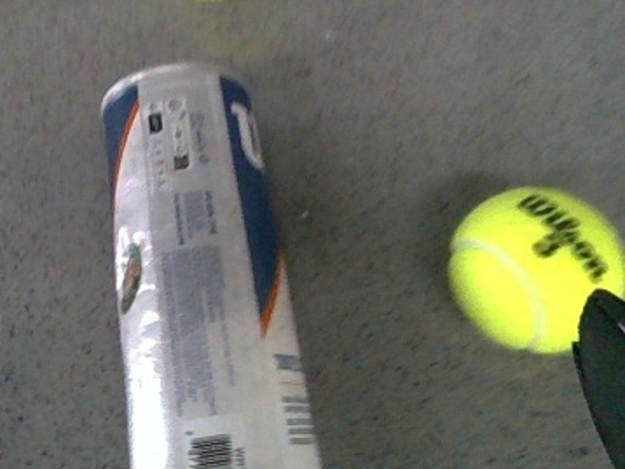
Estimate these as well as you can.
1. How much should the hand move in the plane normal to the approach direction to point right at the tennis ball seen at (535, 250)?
112 millimetres right / 95 millimetres down
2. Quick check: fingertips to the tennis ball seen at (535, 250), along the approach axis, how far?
approximately 133 millimetres
